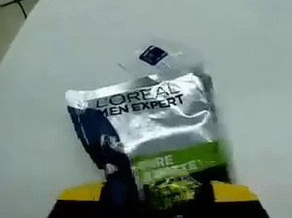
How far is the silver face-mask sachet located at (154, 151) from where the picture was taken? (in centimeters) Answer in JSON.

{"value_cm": 12.9}

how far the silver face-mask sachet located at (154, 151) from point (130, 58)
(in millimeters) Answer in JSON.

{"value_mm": 104}

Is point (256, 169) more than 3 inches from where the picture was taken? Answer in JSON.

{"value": true}

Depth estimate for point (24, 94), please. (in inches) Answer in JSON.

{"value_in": 7.0}

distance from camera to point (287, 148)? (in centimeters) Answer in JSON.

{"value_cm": 13.7}

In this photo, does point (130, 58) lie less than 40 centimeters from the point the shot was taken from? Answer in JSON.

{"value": true}

